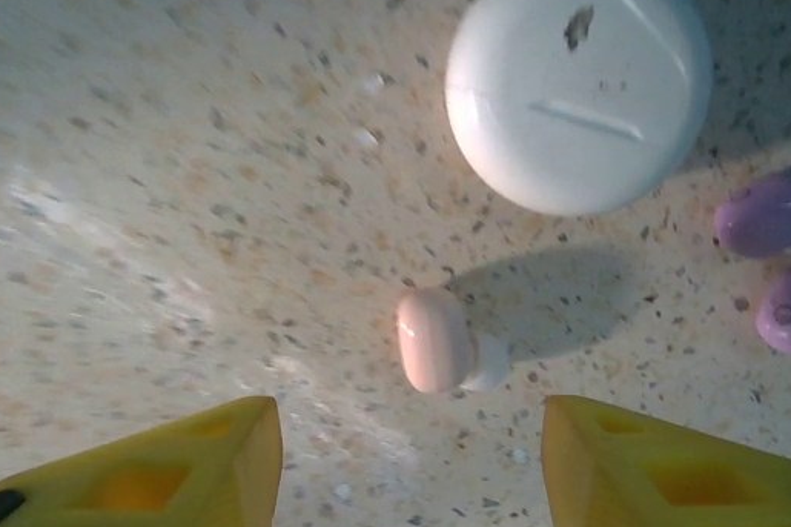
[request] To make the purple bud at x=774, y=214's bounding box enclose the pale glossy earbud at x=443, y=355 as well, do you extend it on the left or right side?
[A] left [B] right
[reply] [A]
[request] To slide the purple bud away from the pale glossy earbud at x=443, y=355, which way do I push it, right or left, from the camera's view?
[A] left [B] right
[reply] [B]
